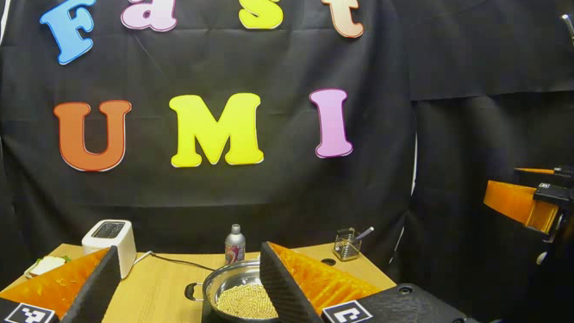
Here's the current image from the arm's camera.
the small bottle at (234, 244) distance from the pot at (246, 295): 0.200 meters
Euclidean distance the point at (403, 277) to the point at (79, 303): 1.337 meters
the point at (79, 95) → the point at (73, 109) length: 0.068 meters
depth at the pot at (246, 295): 0.585 meters
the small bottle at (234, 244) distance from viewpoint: 0.749 meters
